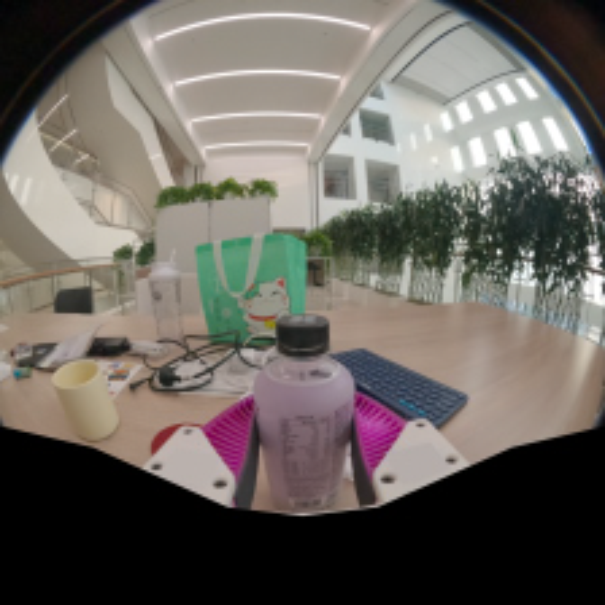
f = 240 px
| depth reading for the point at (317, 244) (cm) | 306 |
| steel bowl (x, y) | Steel bowl not found |
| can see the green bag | Yes |
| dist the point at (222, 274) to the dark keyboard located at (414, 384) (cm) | 47 |
